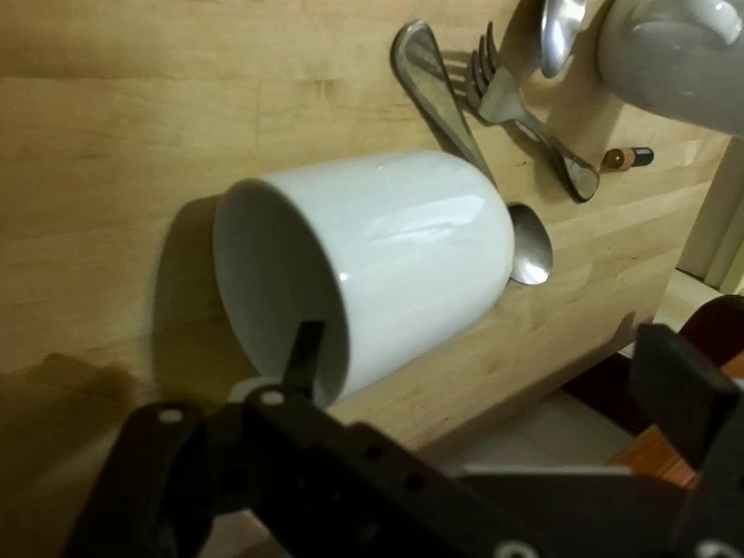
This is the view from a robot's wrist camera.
Query: Find the distance between the fork and the camera. Use cm. A rough figure will do. Digits only.
Result: 28
Query: Longest visible extent of the white cup at (361,242) (cm)? A rough figure will do. Digits only.
Result: 11
Query: Check whether the width of the white cup at (361,242) is under 5cm. True or false?
Result: False
Query: Quick one: depth of the white cup at (361,242) (cm)? A rough figure will do. Digits only.
Result: 17
